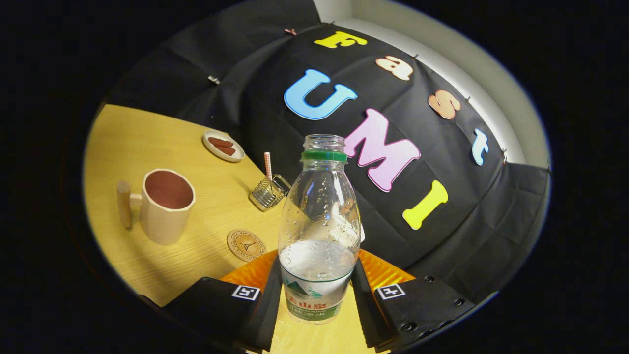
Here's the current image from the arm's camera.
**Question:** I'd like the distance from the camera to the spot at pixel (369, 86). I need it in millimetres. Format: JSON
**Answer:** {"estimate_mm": 647}

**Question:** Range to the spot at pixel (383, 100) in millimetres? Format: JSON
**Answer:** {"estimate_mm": 646}

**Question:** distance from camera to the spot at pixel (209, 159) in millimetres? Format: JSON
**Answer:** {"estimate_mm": 467}

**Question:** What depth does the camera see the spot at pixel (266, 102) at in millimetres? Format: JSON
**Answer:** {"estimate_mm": 715}

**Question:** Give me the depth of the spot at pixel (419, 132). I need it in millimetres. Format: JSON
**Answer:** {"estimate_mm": 636}

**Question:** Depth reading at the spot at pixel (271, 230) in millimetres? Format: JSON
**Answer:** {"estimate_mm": 357}

